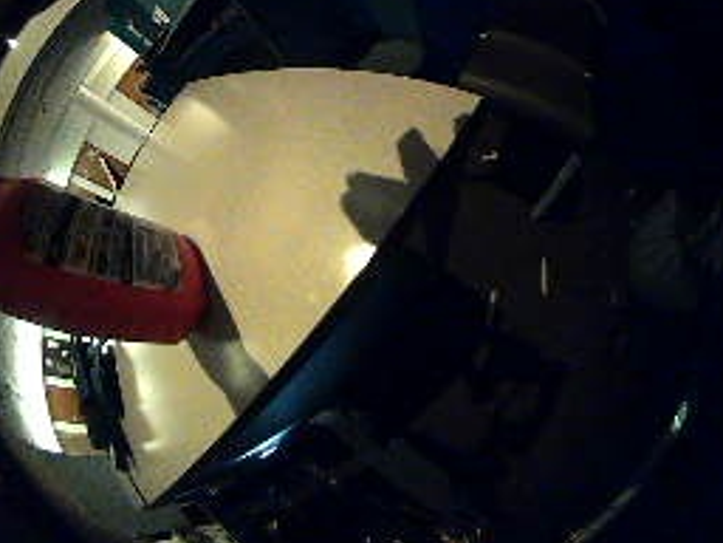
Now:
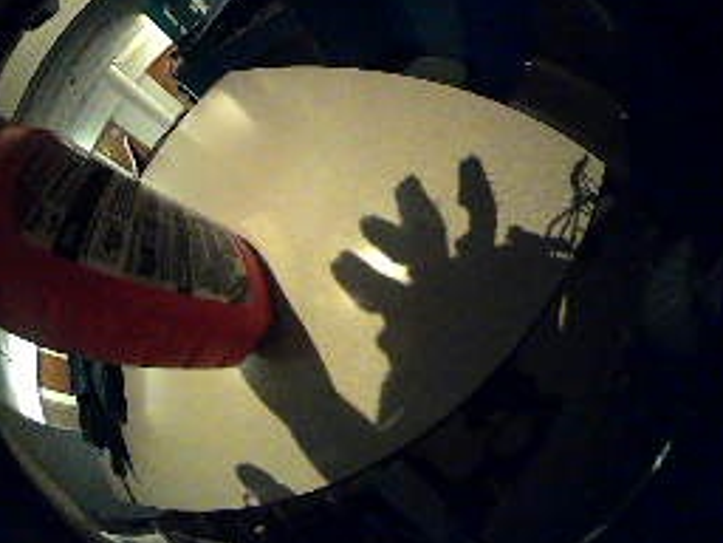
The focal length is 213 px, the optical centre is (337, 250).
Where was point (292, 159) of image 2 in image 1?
[222, 167]
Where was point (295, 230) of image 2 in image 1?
[220, 228]
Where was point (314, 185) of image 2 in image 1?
[235, 187]
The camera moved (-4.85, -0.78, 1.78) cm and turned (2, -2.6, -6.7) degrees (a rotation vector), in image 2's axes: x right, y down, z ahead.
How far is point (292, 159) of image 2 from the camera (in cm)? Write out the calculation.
Same point in image 1: (222, 167)
Lens distortion: too large to triangulate
Depth by eye: about 15.1 cm
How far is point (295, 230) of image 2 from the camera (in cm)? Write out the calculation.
Same point in image 1: (220, 228)
Lens distortion: too large to triangulate
Depth by eye: about 12.4 cm
